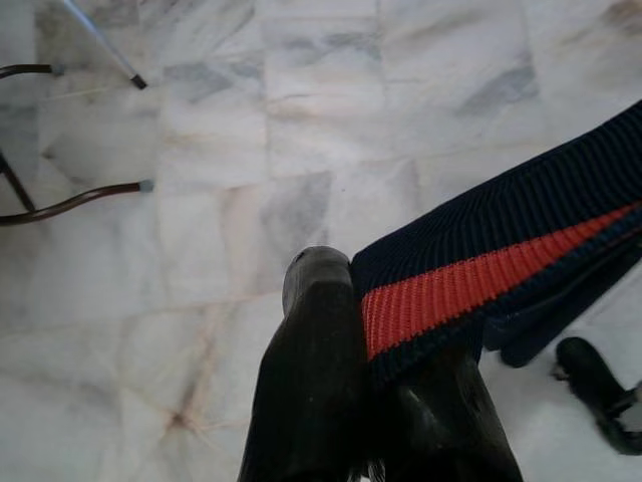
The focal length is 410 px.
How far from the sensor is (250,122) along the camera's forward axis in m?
0.88

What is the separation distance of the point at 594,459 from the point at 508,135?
23.23 inches

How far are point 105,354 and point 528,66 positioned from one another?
1.06m

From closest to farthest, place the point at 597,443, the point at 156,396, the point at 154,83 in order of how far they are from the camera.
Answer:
the point at 597,443 → the point at 156,396 → the point at 154,83

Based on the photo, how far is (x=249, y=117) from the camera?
0.88m

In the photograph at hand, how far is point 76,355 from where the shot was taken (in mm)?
819

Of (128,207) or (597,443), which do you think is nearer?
(597,443)

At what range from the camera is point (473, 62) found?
85.4cm

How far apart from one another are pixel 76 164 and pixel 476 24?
94.0 centimetres

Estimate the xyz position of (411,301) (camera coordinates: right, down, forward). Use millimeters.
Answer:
(13, 9, 60)

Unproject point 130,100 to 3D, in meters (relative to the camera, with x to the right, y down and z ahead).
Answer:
(-0.453, -0.324, 0.931)

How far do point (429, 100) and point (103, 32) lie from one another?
32.40 inches

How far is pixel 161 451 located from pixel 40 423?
274mm

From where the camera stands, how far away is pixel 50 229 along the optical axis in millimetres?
880

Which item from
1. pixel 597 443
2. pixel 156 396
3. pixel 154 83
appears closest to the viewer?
pixel 597 443

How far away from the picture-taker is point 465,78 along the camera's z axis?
2.781ft

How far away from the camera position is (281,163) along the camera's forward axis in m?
0.85

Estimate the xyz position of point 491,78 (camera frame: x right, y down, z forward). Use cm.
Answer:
(34.7, -34.0, 84.5)

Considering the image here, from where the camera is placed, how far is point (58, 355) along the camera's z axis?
0.82 m

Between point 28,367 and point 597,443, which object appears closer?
point 597,443

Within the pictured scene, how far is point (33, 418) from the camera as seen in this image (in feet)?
2.67

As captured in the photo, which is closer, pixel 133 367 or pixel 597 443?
pixel 597 443

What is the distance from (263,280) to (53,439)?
52.6 centimetres
